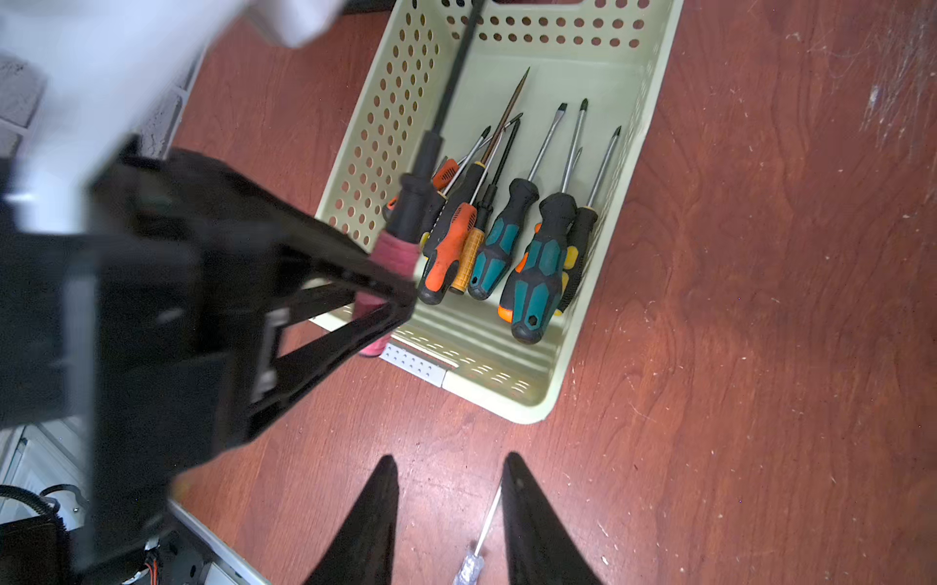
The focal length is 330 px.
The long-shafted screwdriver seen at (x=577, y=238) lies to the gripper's right.
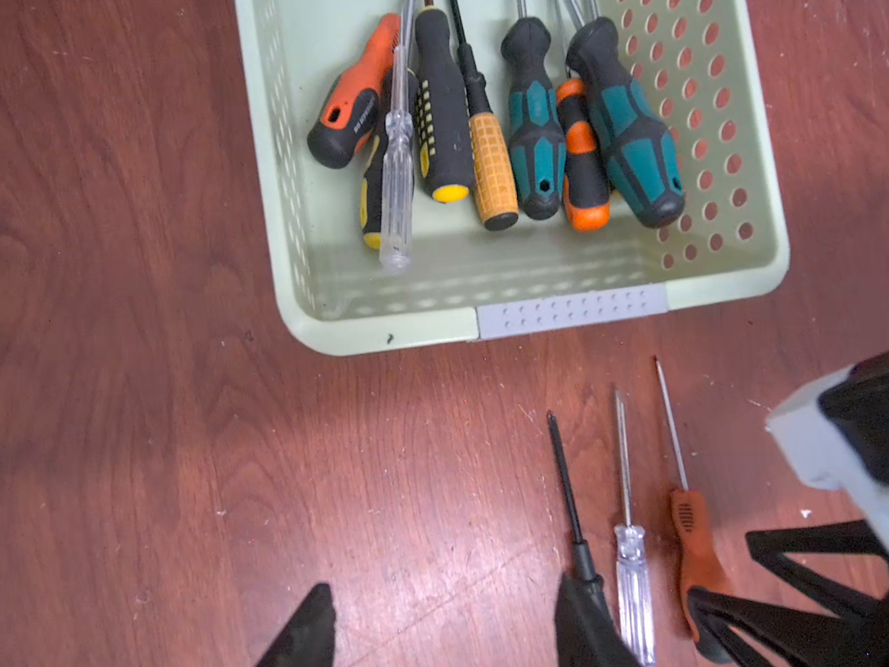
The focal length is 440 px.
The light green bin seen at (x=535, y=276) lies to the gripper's right.
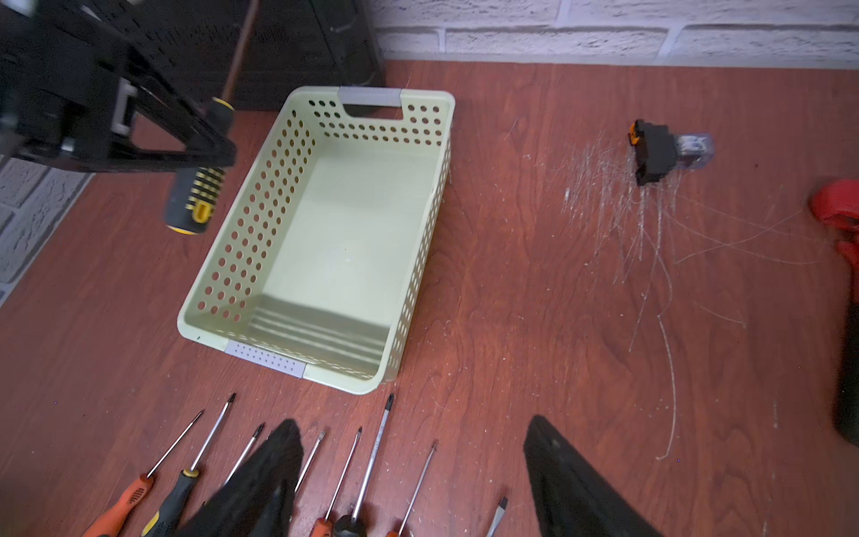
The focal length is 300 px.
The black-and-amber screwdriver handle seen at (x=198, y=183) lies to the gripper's left.
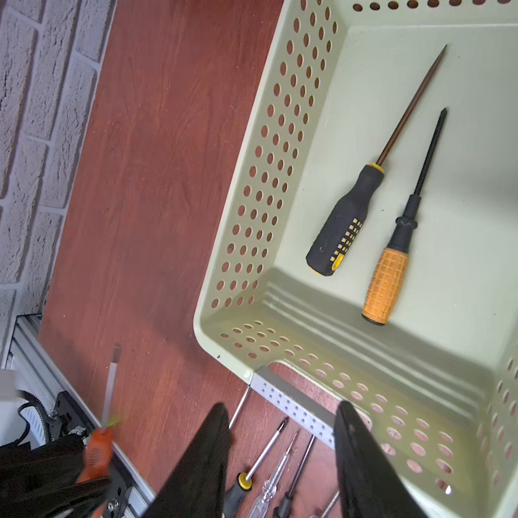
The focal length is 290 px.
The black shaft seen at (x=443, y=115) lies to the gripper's right.
